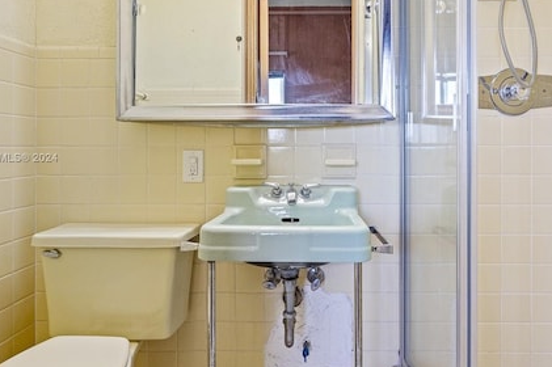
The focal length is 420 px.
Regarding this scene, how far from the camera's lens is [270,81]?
1471 millimetres

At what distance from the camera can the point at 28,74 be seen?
1.57 meters

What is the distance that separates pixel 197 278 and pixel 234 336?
256 mm

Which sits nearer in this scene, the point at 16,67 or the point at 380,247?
the point at 380,247

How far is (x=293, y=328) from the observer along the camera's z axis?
4.47ft

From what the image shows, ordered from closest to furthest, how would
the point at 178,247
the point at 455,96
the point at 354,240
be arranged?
the point at 455,96 < the point at 354,240 < the point at 178,247

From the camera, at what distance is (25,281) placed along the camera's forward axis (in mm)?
1617

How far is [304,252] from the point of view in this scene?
1.14m

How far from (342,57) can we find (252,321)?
1.03 m

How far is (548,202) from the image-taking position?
1.48 m

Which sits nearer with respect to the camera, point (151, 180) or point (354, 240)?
point (354, 240)

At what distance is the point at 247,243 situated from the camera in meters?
1.15

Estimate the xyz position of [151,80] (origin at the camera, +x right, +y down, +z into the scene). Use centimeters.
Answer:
(-44, -38, 153)

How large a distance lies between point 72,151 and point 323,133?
0.94 m

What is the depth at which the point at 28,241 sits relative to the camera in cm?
162

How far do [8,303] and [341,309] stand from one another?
3.82ft

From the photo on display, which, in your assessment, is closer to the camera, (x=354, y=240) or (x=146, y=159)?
(x=354, y=240)

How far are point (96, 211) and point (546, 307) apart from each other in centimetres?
172

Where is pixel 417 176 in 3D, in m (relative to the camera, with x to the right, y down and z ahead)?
(0.46, -0.02, 1.32)

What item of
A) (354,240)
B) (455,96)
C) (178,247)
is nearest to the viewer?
(455,96)

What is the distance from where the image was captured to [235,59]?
58.7 inches

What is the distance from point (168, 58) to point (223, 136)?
0.34 metres

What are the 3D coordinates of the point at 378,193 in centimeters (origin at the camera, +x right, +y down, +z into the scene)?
(39, 4, 154)
